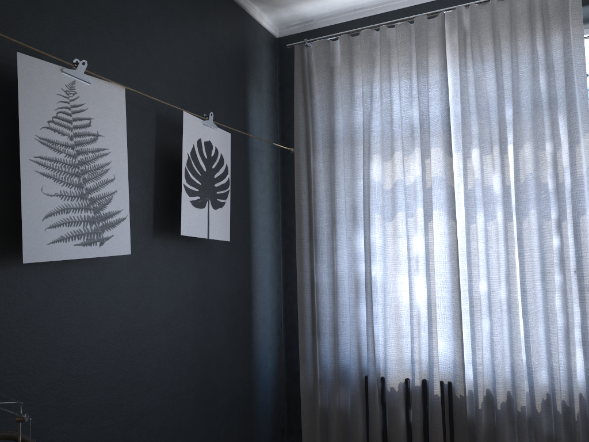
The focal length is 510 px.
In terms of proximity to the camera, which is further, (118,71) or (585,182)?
(585,182)

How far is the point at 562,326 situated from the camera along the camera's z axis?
249 cm

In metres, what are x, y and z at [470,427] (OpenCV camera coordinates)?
(0.92, 1.03, 2.66)

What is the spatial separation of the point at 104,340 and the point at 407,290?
165 centimetres

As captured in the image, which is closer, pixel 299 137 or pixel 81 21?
pixel 81 21

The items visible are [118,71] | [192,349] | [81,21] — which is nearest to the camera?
[81,21]

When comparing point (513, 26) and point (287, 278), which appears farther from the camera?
point (287, 278)

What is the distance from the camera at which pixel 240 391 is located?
2832 mm

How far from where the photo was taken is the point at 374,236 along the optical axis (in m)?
2.98

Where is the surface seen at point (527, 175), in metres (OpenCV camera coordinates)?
(1.19, -0.27, 2.61)

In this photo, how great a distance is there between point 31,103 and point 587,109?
8.13ft

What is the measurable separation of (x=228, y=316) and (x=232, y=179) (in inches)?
29.9

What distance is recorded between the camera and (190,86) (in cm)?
256

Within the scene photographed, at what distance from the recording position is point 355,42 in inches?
122

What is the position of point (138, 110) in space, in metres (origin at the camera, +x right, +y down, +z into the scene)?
(-0.68, -0.51, 2.21)

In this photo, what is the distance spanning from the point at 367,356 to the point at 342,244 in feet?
2.18

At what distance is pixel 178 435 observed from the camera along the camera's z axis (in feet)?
7.65

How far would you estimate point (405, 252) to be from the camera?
2897mm

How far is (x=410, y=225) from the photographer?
2854mm

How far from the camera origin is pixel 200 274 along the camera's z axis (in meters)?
2.55

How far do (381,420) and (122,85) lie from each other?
221cm

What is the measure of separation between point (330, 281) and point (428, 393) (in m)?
0.82

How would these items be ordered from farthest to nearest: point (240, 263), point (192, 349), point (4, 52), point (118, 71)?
point (240, 263) > point (192, 349) > point (118, 71) > point (4, 52)
